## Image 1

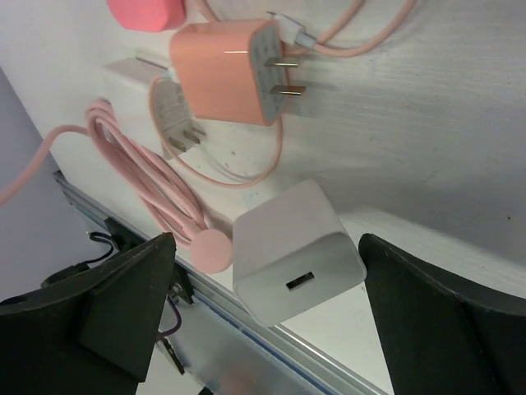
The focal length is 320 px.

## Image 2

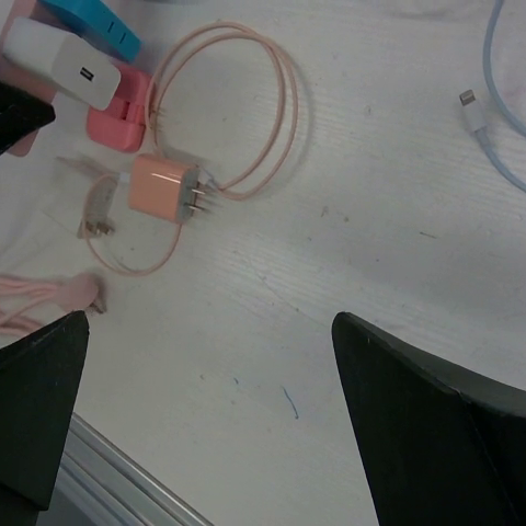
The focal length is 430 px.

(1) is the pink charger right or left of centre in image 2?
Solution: left
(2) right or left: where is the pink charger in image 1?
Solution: left
